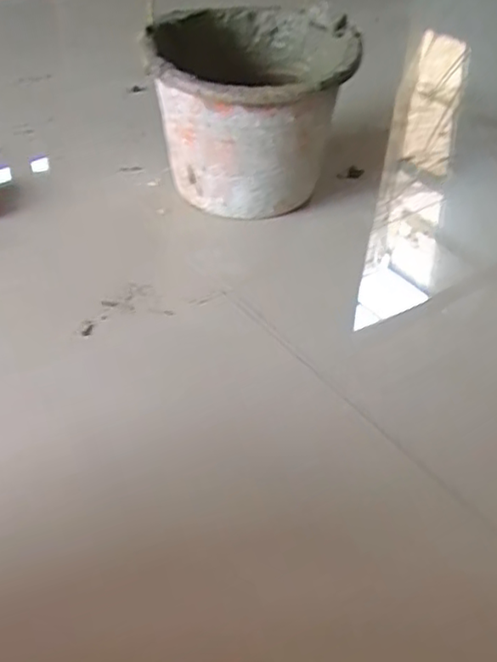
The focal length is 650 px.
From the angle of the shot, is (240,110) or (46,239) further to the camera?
(46,239)

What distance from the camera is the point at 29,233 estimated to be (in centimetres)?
75.9

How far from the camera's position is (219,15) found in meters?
0.829

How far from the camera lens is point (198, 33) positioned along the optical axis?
0.801 meters

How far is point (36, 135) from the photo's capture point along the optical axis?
3.295 feet

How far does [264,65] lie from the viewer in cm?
87.1

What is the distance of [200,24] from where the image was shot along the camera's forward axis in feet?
2.640

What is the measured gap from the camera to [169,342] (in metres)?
0.654

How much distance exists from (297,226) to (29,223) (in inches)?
12.96

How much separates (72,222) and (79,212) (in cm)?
2.6

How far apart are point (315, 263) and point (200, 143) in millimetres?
202

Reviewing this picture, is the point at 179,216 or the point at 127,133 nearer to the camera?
the point at 179,216

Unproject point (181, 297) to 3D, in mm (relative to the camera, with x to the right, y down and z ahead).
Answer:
(-72, -37, 691)

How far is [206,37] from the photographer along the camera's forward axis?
81.4 cm

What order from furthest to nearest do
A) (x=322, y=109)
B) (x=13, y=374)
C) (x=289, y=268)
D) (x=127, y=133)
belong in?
(x=127, y=133) → (x=289, y=268) → (x=322, y=109) → (x=13, y=374)

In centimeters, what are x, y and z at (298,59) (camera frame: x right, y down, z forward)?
(6.6, -35.6, 83.6)

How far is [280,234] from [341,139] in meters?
0.201

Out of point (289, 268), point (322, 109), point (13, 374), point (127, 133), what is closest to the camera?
point (13, 374)

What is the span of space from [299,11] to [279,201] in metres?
0.249

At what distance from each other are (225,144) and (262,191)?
0.085 meters

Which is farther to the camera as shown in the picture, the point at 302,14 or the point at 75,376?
the point at 302,14

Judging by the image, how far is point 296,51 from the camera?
2.778 ft

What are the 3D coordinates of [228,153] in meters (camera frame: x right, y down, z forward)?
(-0.022, -0.197, 0.709)
